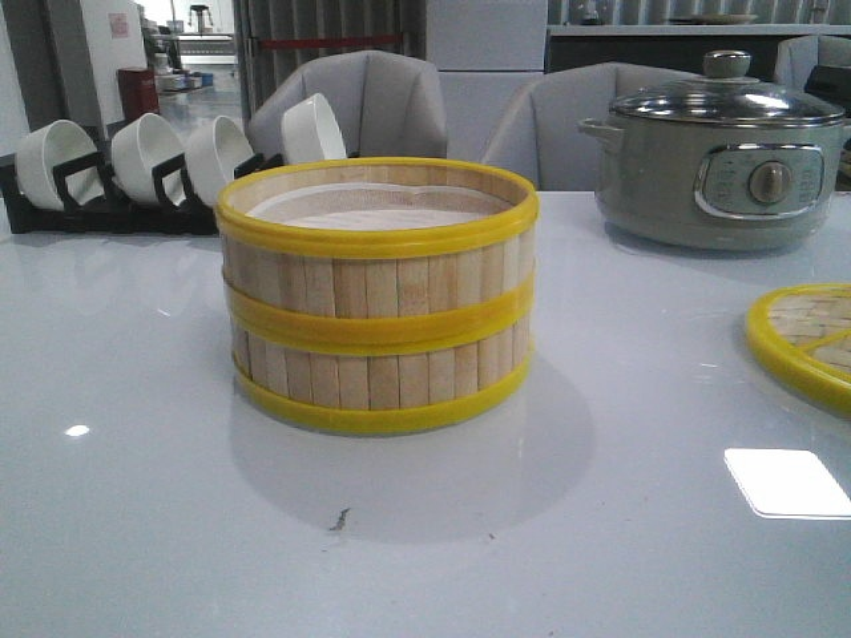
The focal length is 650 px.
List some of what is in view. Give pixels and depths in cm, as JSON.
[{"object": "woven bamboo steamer lid", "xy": [799, 336], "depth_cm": 46.8}, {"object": "glass pot lid", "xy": [726, 91], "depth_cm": 69.7}, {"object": "grey electric cooking pot", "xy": [669, 185], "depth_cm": 66.5}, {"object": "black bowl rack", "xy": [88, 198], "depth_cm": 84.4}]
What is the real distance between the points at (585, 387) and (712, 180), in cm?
30.6
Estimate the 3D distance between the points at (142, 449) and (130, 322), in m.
0.20
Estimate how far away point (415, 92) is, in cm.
151.1
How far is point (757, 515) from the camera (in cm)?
33.9
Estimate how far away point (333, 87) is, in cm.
157.9
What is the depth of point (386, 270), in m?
0.36
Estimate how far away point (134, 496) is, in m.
0.35
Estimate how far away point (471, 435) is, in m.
0.41
